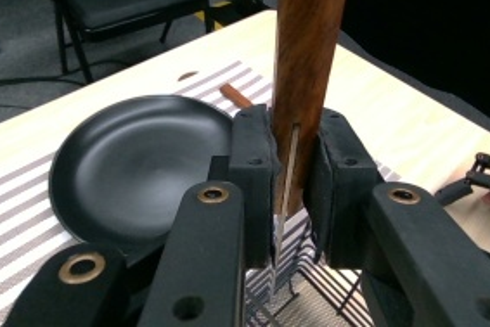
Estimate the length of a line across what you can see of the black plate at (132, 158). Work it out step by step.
True size ≈ 19.7 cm
Edges: (77, 238), (183, 96)
Apparent size = √((183 - 77)² + (238 - 96)²) = 177 px
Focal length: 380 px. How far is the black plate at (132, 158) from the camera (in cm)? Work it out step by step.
Depth = focal length · true size / apparent size = 380 · 19.7 / 177 = 42.3 cm
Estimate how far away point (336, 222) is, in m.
0.081
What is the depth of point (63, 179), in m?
0.377
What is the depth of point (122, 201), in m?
0.379
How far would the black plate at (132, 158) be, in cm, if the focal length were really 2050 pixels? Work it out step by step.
Depth = focal length · true size / apparent size = 2050 · 19.7 / 177 = 228.2 cm
